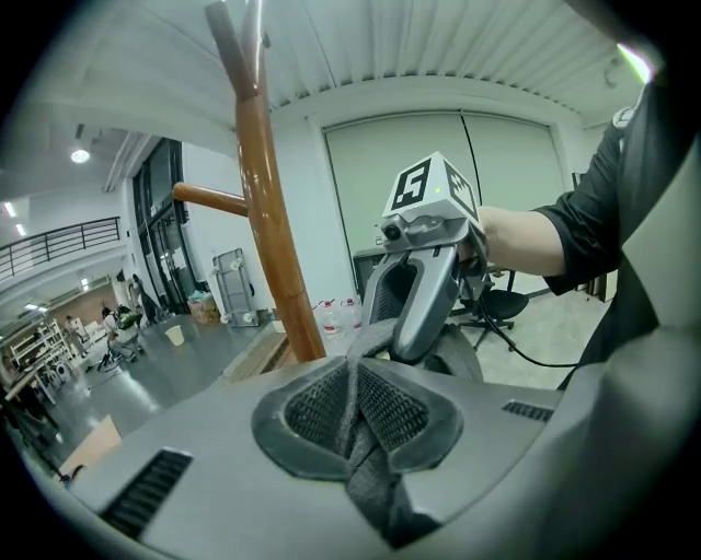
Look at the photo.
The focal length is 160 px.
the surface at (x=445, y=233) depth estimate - 0.13 m
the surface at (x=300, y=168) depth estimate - 1.63 m
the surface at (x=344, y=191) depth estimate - 1.82 m
